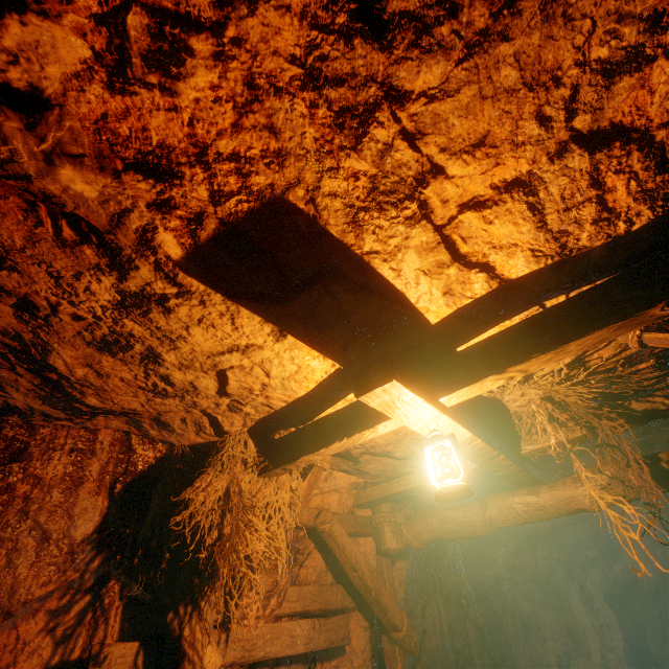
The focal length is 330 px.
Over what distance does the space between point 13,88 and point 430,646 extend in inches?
290

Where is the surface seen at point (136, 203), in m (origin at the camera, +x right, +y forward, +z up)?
(-0.80, 1.35, 0.53)

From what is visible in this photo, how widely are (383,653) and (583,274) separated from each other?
5.03m

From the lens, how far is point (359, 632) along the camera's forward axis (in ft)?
12.9

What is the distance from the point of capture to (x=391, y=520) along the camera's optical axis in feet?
14.3

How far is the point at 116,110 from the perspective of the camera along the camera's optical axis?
109 cm

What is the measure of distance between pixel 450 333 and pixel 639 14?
1.65 meters

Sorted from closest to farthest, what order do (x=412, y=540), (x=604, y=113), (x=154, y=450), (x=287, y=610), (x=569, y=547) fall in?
(x=604, y=113) → (x=154, y=450) → (x=287, y=610) → (x=412, y=540) → (x=569, y=547)

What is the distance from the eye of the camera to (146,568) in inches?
108

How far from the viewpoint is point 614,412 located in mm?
3107

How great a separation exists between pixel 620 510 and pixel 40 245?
11923 mm

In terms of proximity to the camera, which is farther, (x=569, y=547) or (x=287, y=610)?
(x=569, y=547)

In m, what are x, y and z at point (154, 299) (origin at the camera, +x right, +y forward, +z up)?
(-0.98, 1.82, 0.19)

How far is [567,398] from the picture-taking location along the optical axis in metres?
3.01

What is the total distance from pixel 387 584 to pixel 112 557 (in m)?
3.17

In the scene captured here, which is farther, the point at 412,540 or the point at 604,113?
the point at 412,540

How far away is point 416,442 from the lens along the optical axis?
3881 mm

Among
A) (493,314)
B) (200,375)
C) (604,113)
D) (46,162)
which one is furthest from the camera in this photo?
(200,375)

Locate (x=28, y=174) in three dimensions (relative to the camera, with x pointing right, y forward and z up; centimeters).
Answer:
(-111, 121, 58)

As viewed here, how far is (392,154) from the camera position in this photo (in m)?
1.32

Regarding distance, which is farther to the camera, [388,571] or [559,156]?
[388,571]

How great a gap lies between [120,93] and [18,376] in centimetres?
207

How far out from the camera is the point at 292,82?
1084 mm
